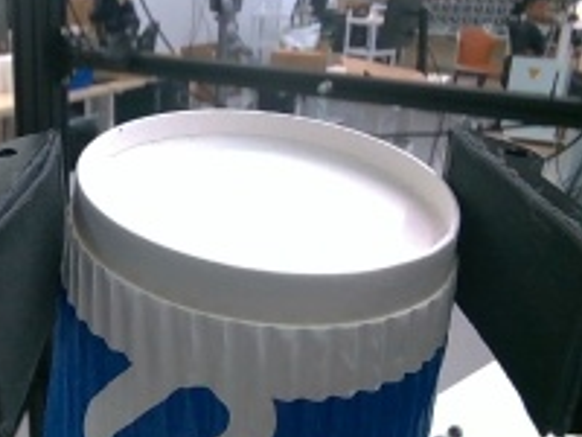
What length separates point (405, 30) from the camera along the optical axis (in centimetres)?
281.6

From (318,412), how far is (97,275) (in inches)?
1.26

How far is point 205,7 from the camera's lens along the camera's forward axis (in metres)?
4.247

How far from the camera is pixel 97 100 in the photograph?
8.922 feet

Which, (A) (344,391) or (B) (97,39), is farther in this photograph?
(B) (97,39)

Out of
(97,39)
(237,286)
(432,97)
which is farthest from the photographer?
(97,39)

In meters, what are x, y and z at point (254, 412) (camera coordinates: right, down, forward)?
(-0.005, 0.023, 0.077)

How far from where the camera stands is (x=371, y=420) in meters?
0.082

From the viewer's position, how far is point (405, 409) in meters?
0.086

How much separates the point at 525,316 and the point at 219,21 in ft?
13.530

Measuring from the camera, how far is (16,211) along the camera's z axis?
0.075m

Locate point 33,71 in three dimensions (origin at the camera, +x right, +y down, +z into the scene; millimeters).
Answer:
(-483, -275, 1117)

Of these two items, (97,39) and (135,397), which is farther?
(97,39)

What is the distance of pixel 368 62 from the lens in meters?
2.566

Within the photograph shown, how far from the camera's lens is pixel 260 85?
1.041 m

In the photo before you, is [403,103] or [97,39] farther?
[97,39]

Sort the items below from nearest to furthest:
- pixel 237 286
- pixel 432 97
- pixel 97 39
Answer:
pixel 237 286 < pixel 432 97 < pixel 97 39

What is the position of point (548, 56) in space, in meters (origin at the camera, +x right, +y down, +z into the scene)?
(1.991, -1.276, 5.197)

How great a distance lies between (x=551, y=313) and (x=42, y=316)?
6.6 cm

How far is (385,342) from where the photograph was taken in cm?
8.0

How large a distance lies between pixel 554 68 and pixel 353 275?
535.3 centimetres

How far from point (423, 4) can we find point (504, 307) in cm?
295.2

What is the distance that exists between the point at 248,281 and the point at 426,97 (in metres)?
0.925
